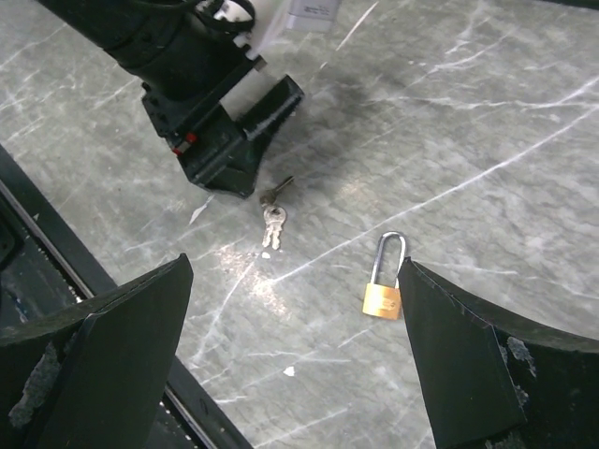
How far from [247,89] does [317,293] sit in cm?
18.1

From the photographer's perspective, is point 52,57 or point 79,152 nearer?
point 79,152

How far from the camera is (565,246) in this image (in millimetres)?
289

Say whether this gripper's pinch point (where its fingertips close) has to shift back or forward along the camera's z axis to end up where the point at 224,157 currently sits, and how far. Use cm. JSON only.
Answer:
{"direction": "forward", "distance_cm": 10.8}

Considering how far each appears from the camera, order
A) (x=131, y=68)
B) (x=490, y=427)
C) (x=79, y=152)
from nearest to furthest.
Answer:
(x=490, y=427)
(x=131, y=68)
(x=79, y=152)

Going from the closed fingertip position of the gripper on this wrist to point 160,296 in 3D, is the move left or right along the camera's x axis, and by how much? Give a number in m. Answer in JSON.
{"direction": "left", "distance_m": 0.042}

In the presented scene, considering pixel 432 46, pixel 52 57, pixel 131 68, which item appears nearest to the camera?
pixel 131 68

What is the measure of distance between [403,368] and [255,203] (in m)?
0.199

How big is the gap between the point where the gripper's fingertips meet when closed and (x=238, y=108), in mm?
158

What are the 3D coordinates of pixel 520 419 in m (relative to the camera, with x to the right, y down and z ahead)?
(0.039, 0.035, 0.065)

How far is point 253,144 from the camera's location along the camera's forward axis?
0.280m

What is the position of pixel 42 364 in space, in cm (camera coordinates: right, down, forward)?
(-4.9, 2.6, 6.8)

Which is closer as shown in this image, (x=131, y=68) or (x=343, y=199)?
(x=131, y=68)

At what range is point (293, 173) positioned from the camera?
355 mm

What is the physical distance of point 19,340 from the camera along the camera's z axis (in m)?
0.068

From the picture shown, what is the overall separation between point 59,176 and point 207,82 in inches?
11.36

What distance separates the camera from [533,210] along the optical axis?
0.299m

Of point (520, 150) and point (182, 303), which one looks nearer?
point (182, 303)

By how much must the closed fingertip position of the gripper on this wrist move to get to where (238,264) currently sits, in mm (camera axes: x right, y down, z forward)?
(-60, 22, 206)

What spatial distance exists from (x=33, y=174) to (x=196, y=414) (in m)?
0.342

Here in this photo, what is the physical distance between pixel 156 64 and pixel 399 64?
0.730ft

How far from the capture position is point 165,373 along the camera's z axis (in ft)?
0.405

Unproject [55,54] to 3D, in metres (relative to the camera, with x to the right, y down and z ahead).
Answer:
(-0.316, -0.212, 0.459)

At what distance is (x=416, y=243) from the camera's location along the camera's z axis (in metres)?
0.317

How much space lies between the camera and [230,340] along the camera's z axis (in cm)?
34.5

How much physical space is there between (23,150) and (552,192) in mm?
573

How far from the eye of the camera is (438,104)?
331 mm
